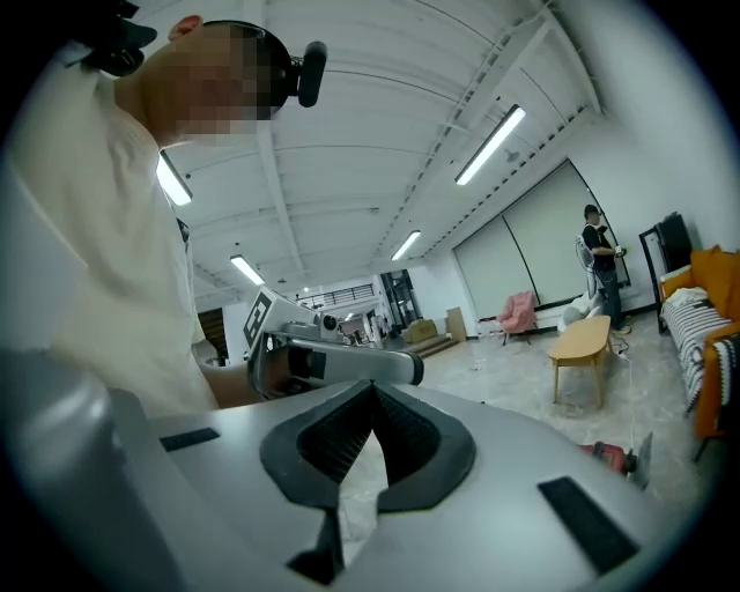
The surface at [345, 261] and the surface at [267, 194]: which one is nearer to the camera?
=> surface at [267, 194]
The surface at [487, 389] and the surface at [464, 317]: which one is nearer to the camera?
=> surface at [487, 389]
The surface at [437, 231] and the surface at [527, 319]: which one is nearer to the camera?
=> surface at [527, 319]
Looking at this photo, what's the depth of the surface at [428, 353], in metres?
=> 4.33
